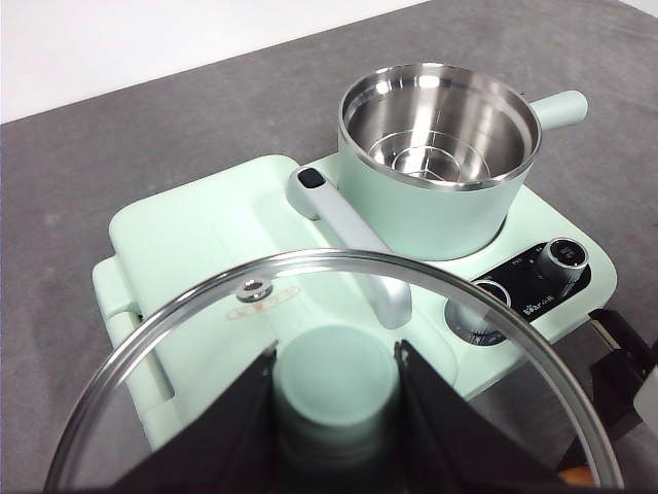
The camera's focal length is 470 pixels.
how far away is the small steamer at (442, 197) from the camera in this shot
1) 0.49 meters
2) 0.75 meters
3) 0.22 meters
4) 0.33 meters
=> 4
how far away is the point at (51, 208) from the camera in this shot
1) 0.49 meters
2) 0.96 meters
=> 1
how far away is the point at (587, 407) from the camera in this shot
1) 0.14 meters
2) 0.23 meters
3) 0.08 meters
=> 1
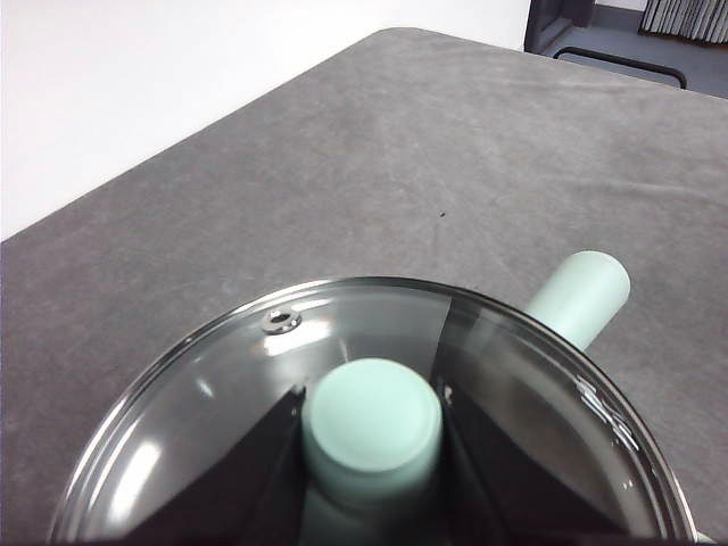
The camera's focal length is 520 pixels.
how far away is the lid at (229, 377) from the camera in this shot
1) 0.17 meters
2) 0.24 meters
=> 1
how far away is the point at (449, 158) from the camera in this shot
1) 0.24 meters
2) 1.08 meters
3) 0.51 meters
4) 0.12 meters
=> 3
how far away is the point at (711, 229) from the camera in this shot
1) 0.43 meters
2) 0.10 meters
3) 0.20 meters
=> 1
